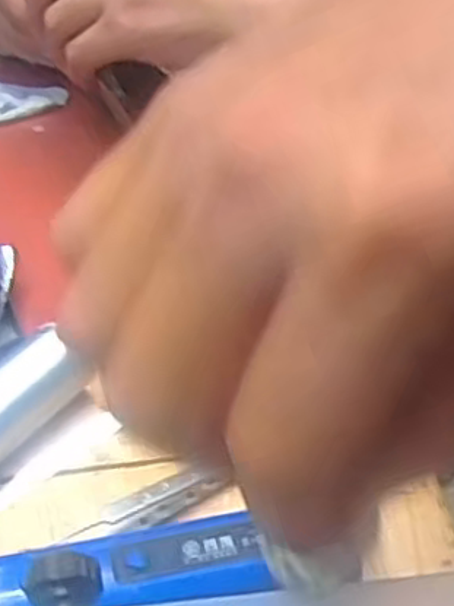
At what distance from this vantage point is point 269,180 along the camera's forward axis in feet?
0.494

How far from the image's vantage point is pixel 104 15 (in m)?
0.451

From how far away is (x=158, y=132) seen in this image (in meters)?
0.177

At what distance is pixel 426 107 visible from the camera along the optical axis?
0.493 ft

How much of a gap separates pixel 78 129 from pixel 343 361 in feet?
1.485

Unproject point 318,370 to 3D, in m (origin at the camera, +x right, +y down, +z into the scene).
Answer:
(0.015, 0.011, 0.151)

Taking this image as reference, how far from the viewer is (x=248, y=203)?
15.3cm

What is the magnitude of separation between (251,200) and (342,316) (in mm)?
24

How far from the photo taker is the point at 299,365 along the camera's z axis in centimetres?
15.3

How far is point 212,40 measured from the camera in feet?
1.509

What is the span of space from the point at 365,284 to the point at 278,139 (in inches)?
1.14

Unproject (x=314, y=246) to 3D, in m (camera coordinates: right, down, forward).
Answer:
(0.014, -0.009, 0.146)

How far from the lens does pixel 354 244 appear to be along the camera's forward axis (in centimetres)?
14.1

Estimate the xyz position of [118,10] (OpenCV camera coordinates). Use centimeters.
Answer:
(-5.2, -14.1, 44.4)

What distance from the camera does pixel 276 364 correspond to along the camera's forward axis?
15.6 centimetres
